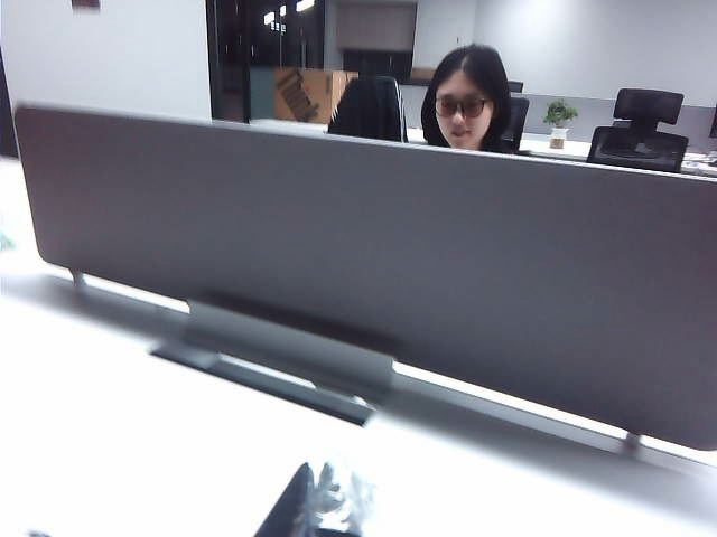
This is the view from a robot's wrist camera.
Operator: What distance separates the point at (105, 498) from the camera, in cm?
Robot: 52.0
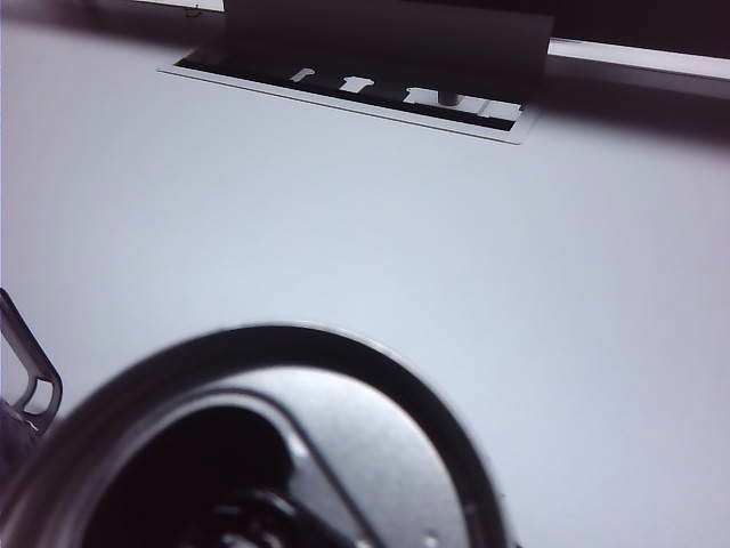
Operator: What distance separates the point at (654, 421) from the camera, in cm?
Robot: 23.6
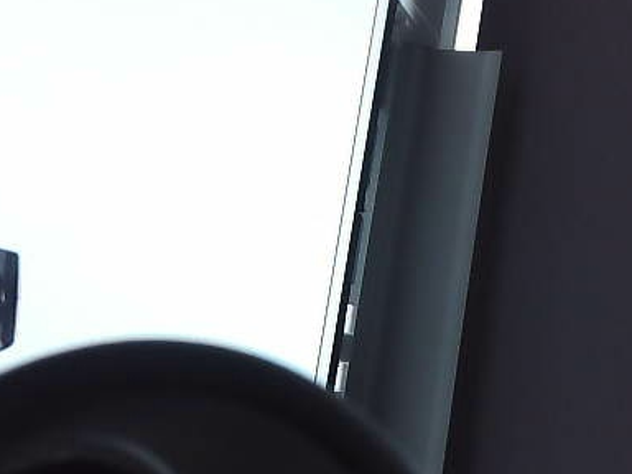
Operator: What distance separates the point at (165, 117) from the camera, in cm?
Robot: 30.5
